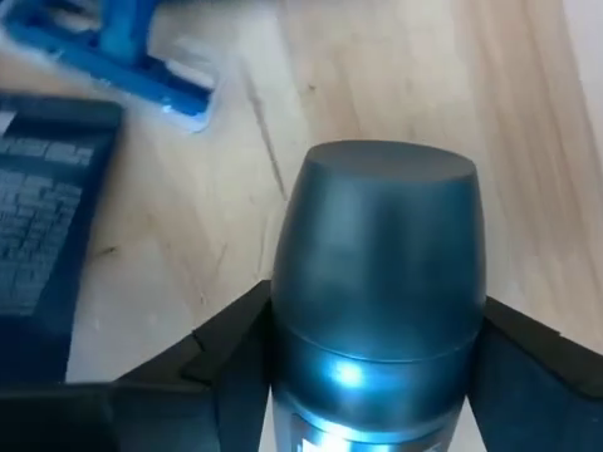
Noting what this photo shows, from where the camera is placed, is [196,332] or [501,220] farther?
[501,220]

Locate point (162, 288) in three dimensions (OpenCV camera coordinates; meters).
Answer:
(-0.045, 0.020, 0.135)

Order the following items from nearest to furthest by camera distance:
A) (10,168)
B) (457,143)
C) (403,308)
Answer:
(403,308) < (10,168) < (457,143)

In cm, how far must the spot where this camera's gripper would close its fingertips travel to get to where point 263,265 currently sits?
4.0

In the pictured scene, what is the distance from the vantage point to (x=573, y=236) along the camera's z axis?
0.14 m

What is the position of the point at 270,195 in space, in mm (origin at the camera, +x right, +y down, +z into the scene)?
(-10, -10, 133)

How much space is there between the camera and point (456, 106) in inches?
5.26

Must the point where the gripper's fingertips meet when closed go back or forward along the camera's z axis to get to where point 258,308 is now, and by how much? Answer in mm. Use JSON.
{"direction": "back", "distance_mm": 21}

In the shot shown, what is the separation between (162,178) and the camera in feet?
0.43

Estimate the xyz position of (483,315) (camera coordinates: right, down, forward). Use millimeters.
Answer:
(38, 19, 82)

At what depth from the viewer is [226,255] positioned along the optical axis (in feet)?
0.44

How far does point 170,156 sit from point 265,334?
0.229ft

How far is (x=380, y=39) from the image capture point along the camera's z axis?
0.13 m

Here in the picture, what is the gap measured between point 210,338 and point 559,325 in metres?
0.14

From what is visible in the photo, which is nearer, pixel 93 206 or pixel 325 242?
pixel 325 242

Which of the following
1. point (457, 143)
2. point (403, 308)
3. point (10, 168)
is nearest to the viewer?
point (403, 308)

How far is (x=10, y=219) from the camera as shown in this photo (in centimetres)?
10.9

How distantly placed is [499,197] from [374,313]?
0.09 metres

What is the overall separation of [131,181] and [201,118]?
0.102 ft

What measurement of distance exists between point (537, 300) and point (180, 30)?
153 mm

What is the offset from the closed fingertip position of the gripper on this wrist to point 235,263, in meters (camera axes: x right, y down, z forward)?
(-0.038, -0.008, 0.027)

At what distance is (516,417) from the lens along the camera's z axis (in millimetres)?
71

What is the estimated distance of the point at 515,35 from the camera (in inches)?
5.18

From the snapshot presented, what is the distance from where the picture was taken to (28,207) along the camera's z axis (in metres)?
0.11

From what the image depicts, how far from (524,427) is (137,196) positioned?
118 mm

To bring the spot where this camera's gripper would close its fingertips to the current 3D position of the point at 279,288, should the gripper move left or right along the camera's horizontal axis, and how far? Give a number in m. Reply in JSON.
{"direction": "left", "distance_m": 0.021}

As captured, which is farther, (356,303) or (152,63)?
(152,63)
